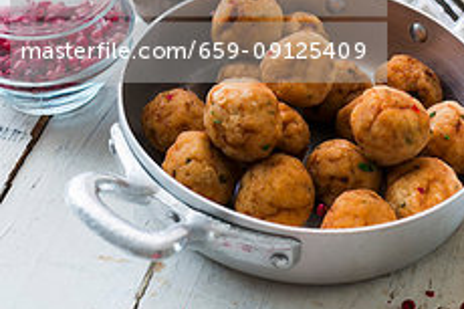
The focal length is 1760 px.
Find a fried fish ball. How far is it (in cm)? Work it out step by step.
Position in the image: (243, 120)
Opposite edges: (226, 79), (261, 156)
Size in the image = sqrt((261 - 226)^2 + (156 - 79)^2) = 85 px
Real size: about 3.7 cm
Depth = focal length * real size / size in the image = 1760 * 3.7 / 85 = 76.6 cm
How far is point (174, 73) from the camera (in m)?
0.87
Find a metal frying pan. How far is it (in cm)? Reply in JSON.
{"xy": [281, 239], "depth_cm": 73.9}
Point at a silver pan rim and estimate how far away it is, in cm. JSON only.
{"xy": [303, 231], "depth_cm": 73.4}
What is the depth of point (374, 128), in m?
0.77
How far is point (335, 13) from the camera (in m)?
0.89
